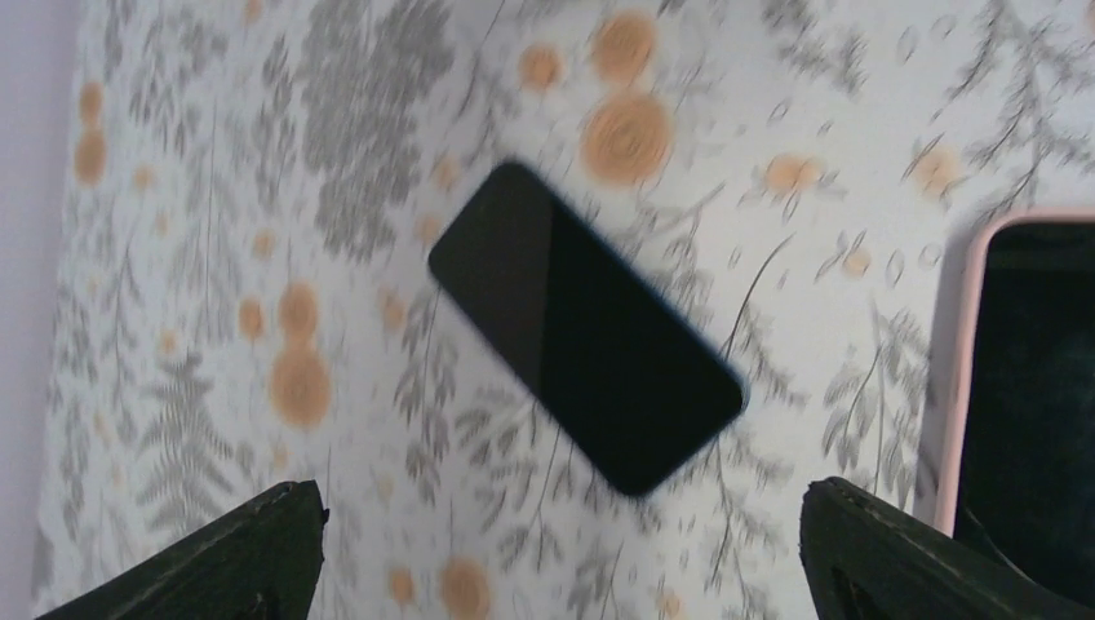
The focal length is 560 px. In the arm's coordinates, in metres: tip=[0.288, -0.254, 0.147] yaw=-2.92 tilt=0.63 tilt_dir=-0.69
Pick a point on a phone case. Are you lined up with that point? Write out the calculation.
Phone case: at (1047, 216)
Going straight down, the gripper lands at: (702, 412)
Error right in the picture ~ 0.106 m
Error up in the picture ~ 0.065 m
Picture right, in the arm's axes = (cos(yaw), sin(yaw)) = (cos(-2.92), sin(-2.92)) = (-0.976, -0.220)
Picture up, in the arm's axes = (-sin(yaw), cos(yaw)) = (0.220, -0.976)
Move = error right * picture right + error up * picture up = 0.106 * (-0.976, -0.220) + 0.065 * (0.220, -0.976) = (-0.089, -0.087) m
Target = tip + move = (0.288, -0.254) + (-0.089, -0.087) = (0.199, -0.341) m
Distance to move = sqrt((-0.089)**2 + (-0.087)**2) = 0.124 m
Lined up (within 0.02 m)? 0.124 >= 0.02, so no
